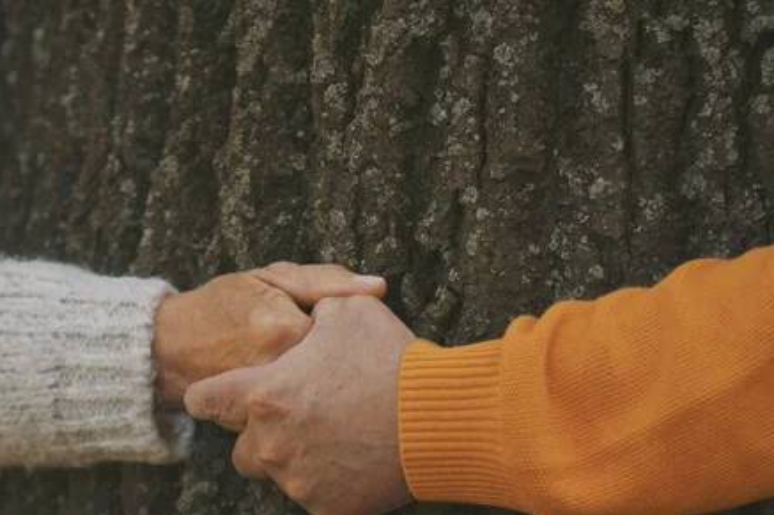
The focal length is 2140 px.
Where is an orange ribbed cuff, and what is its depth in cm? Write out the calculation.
Location: (454, 425)
Opposite edges: (440, 347), (466, 501)
Size in the image = √((466 - 440)² + (501 - 347)²) = 156 px
True size ≈ 8.8 cm
Depth = focal length × true size / size in the image = 2140 × 8.8 / 156 = 120.7 cm
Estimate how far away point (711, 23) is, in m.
1.211
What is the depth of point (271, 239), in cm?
133.7
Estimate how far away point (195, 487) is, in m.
1.350
